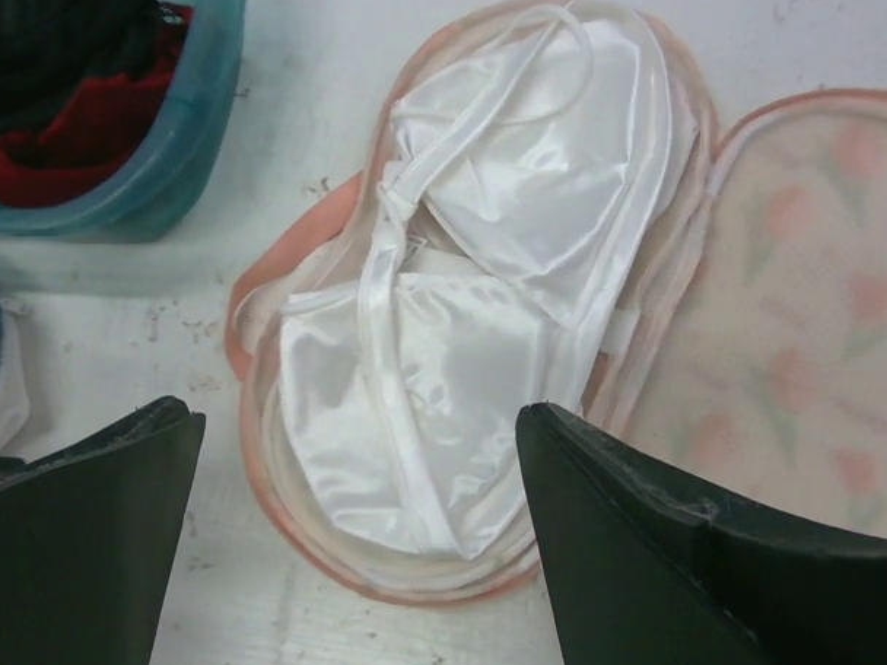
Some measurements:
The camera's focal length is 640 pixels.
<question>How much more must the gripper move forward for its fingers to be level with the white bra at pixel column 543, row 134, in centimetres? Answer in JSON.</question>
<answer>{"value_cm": 18.8}</answer>
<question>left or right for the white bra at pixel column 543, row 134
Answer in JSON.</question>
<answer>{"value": "right"}</answer>
